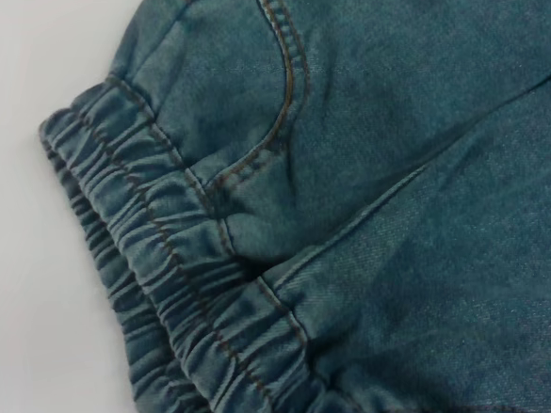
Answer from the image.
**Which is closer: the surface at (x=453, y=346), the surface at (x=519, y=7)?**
the surface at (x=453, y=346)

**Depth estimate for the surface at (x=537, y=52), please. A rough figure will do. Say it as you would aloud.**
two hundred sixty-one millimetres

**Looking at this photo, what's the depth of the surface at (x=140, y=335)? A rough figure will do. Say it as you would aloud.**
two hundred thirty-five millimetres

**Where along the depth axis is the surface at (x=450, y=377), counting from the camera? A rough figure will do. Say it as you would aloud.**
two hundred twenty-two millimetres

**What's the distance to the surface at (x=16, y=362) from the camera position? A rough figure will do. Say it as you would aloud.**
two hundred thirty-eight millimetres

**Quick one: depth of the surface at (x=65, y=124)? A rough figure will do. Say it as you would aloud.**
two hundred forty-nine millimetres

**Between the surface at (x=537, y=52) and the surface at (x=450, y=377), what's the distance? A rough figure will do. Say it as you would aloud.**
one hundred forty-nine millimetres

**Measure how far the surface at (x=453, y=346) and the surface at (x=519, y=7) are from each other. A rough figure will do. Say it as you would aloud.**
one hundred fifty-seven millimetres

